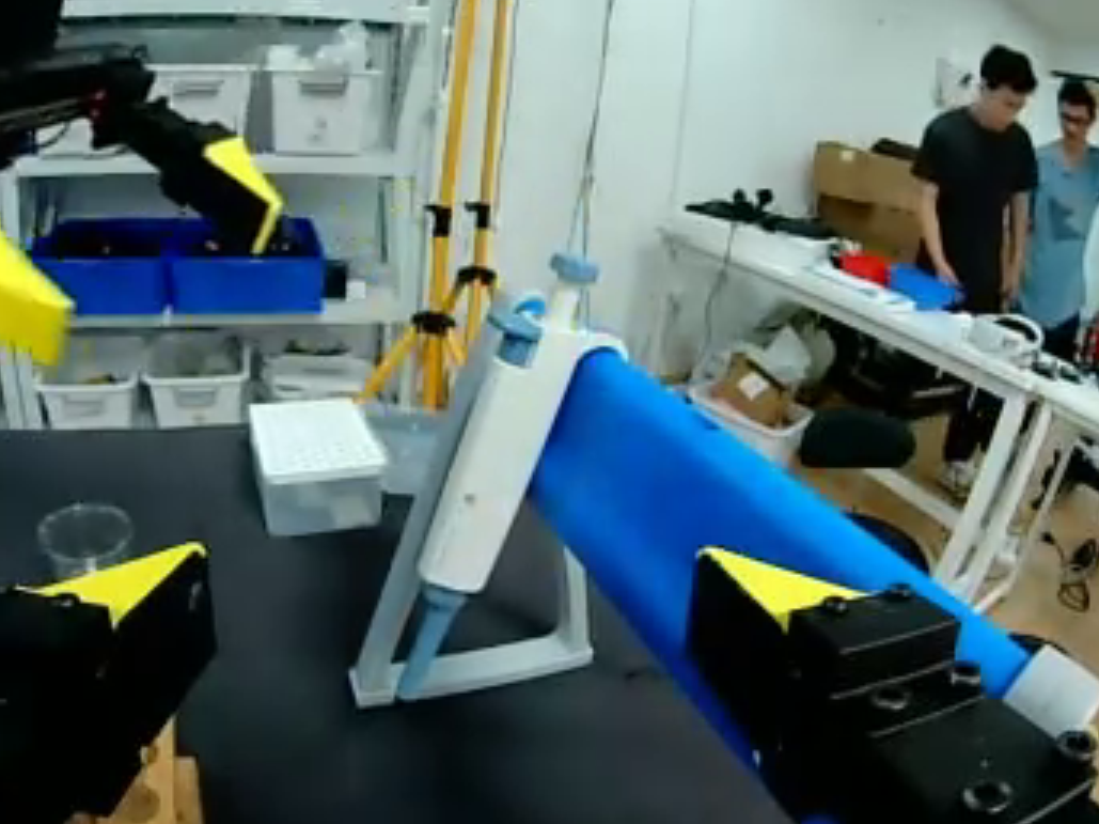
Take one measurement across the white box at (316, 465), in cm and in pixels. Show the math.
True size ≈ 10.7 cm
Edge pixels: (259, 472), (386, 457)
Size in the image = √((386 - 259)² + (472 - 457)²) = 128 px
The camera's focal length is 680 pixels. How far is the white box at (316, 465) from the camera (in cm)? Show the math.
Distance = focal length × true size / size in the image = 680 × 10.7 / 128 = 56.8 cm
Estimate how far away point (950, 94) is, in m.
3.20
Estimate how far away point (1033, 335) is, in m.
1.26
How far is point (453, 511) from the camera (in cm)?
26.2
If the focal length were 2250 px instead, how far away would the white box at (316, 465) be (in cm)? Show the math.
Distance = focal length × true size / size in the image = 2250 × 10.7 / 128 = 188.1 cm
